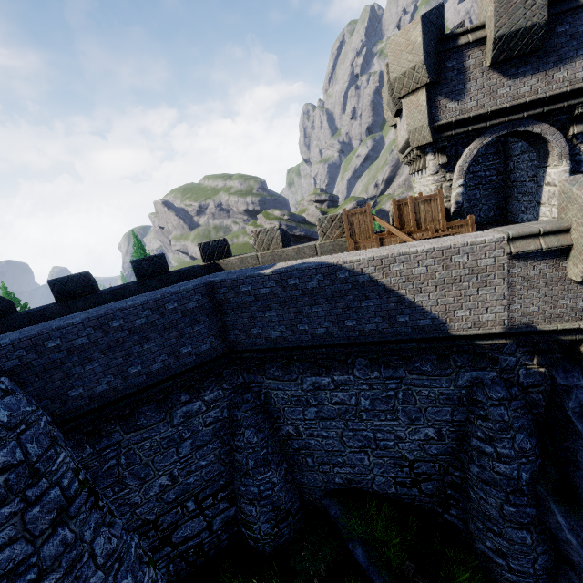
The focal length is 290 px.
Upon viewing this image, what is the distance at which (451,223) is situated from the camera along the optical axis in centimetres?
1065

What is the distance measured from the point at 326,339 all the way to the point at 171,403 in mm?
5688

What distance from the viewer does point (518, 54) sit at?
8.83 m

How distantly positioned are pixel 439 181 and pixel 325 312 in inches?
276

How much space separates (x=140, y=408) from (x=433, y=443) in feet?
32.0

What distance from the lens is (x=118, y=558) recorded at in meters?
7.11

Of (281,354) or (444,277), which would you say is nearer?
(444,277)

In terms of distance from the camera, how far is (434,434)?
9.75m

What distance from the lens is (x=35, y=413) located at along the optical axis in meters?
6.36

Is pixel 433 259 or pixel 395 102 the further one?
pixel 395 102

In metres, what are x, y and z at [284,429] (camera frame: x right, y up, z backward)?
(-0.26, -5.34, -11.28)

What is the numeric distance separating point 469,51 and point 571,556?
49.3 ft

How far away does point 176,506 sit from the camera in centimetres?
1046

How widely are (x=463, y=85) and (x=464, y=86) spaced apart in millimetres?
65

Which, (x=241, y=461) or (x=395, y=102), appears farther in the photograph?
(x=395, y=102)

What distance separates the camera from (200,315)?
945 centimetres

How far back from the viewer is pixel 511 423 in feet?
27.5

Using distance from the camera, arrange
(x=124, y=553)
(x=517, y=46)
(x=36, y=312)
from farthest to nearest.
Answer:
1. (x=36, y=312)
2. (x=517, y=46)
3. (x=124, y=553)

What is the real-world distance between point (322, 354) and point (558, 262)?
264 inches

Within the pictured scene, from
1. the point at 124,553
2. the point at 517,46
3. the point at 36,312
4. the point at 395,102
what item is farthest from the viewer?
the point at 395,102

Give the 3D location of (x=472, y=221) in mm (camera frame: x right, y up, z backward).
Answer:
(6499, 2505, -10477)

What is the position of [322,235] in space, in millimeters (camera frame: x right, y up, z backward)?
(1297, 2381, -12391)

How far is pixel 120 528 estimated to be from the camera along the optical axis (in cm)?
750
